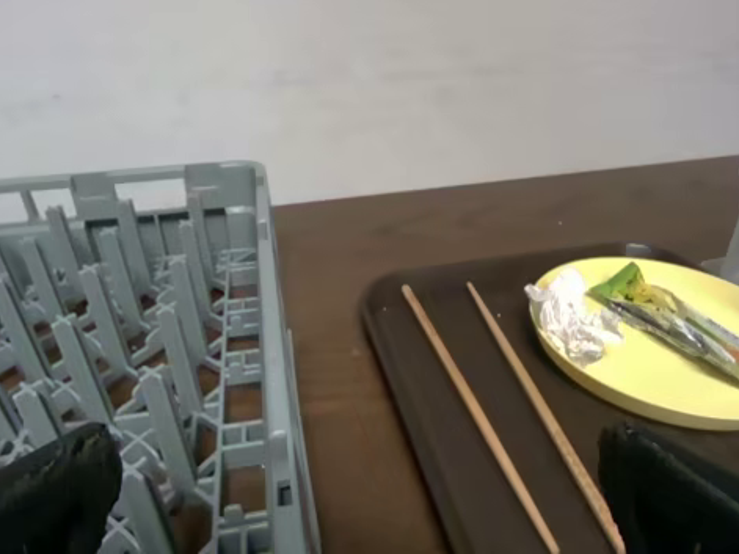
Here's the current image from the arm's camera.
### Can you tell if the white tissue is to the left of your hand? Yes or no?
no

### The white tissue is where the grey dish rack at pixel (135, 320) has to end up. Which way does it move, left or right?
right

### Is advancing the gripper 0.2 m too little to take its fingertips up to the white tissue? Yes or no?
yes

